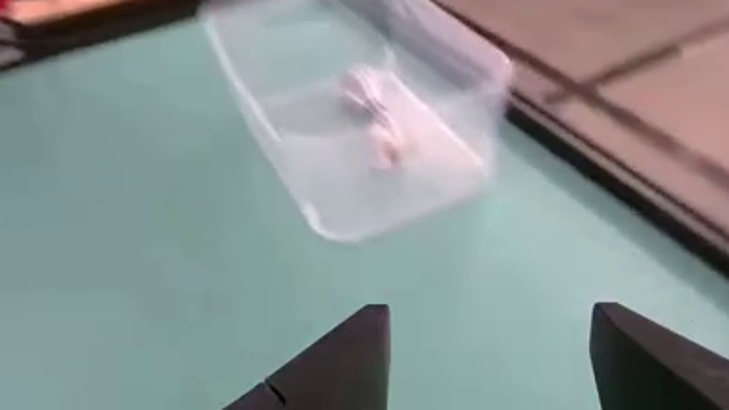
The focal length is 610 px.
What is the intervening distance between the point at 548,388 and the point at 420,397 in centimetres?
6.2

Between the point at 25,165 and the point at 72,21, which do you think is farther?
the point at 72,21

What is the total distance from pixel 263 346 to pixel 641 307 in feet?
0.65

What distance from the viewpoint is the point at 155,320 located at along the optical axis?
0.33m

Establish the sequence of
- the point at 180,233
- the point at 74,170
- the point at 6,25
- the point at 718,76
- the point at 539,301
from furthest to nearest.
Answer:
the point at 718,76
the point at 6,25
the point at 74,170
the point at 180,233
the point at 539,301

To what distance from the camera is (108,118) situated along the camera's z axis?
1.545 ft

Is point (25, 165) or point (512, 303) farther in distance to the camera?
point (25, 165)

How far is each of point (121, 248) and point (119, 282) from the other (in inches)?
1.06

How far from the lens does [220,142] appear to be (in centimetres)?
43.9

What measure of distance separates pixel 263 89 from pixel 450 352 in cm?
25.5

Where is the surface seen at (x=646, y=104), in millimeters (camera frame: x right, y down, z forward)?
(880, -314, 1814)

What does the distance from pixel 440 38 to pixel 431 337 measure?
0.668ft

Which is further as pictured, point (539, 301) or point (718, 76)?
point (718, 76)

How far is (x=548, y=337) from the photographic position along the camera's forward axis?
0.30 m

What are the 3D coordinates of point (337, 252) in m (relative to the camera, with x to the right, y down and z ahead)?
(-0.014, 0.027, 0.352)

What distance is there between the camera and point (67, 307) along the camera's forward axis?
13.52 inches

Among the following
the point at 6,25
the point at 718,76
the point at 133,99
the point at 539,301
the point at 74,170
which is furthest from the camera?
the point at 718,76

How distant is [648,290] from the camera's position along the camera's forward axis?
315mm

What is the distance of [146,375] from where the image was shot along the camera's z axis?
0.31 m

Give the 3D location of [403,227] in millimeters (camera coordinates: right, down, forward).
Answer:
(24, 14, 360)

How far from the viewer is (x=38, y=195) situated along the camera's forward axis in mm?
413

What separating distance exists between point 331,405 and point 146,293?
0.30 meters

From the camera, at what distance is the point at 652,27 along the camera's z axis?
2148 mm
